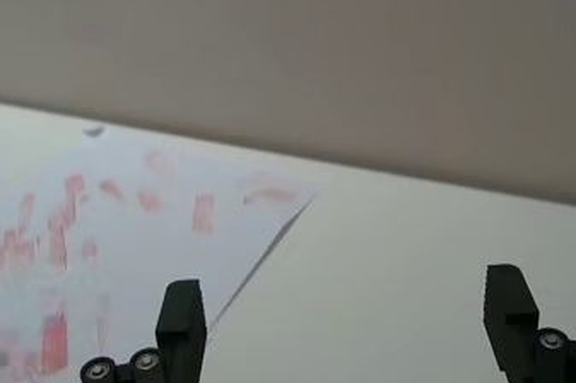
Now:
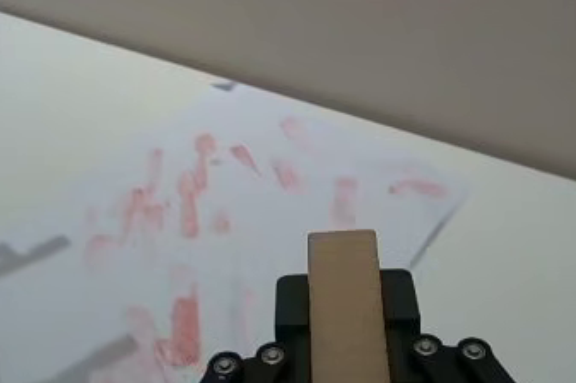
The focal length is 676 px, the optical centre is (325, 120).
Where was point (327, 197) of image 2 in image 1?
[187, 214]
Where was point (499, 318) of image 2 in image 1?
[337, 295]
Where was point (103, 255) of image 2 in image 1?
out of view
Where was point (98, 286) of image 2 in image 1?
out of view
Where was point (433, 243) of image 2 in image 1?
[279, 242]
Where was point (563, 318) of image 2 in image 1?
[391, 288]
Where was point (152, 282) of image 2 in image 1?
[23, 306]
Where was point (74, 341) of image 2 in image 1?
out of view
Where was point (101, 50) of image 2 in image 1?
out of view
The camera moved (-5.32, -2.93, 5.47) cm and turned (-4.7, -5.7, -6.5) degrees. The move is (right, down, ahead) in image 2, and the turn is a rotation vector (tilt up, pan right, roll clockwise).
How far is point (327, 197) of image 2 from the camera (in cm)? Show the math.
In image 1: (187, 214)
Lens distortion: small
With the camera's turn undone = (187, 214) rotated by (4.7, 5.7, 6.5) degrees = (250, 145)
Shift in x = 250 - 327 = -77 px
Pixels from centre = 250 - 325 = -75 px
Depth = (focal length × move right - pixels from centre × move ahead) / shift = (676 × (-5.32) - (-75) × 5.47) / (-77) = (-3596.32 - (-410.25)) / (-77) = -3186.07 / (-77) = 41.4 cm
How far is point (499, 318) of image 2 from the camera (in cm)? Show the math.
In image 1: (337, 295)
Lens distortion: small
With the camera's turn undone = (337, 295) rotated by (4.7, 5.7, 6.5) degrees = (387, 242)
Shift in x = 387 - 499 = -112 px
Pixels from centre = 387 - 325 = 62 px
Depth = (focal length × move right - pixels from centre × move ahead) / shift = (676 × (-5.32) - 62 × 5.47) / (-112) = (-3596.32 - 339.14) / (-112) = -3935.46 / (-112) = 35.1 cm
